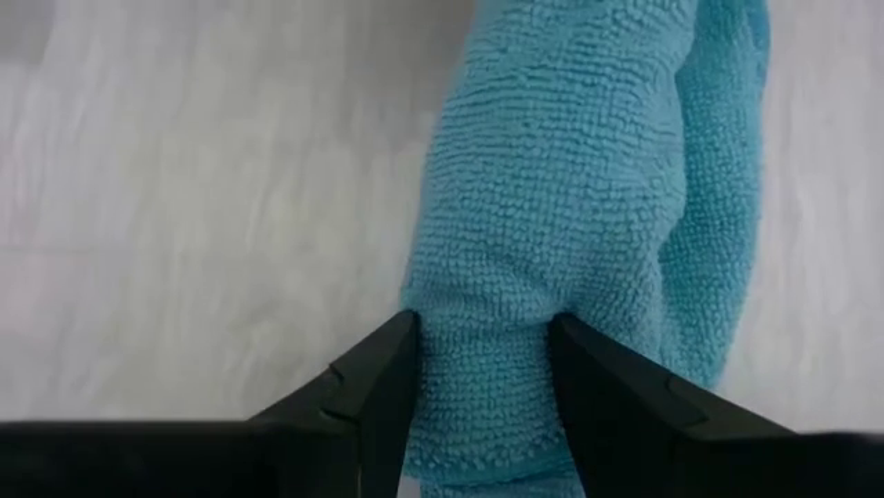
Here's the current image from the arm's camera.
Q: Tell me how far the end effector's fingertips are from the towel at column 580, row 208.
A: 37 millimeters.
